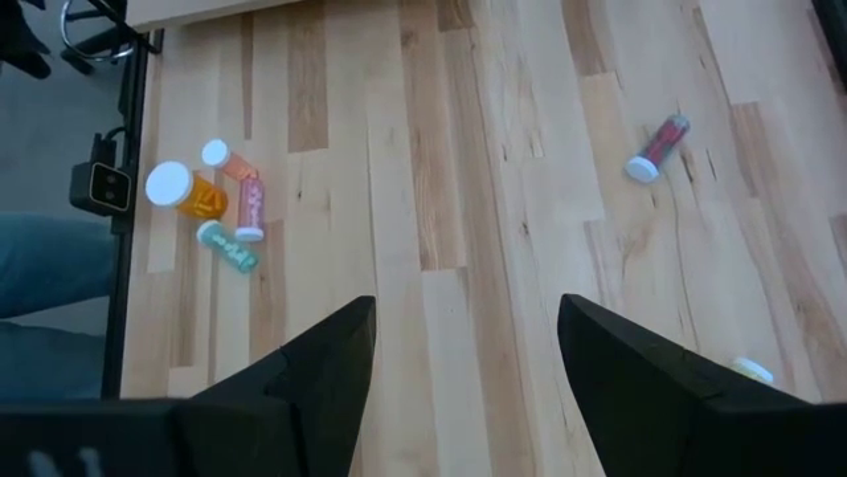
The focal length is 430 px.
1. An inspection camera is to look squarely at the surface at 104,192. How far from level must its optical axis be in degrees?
About 4°
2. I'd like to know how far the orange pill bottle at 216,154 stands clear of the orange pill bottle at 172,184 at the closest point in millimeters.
About 13mm
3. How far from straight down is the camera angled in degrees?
About 17°
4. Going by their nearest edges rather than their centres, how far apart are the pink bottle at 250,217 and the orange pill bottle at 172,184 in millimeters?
About 16mm
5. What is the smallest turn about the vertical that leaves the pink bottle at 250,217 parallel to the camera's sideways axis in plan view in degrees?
About 78°
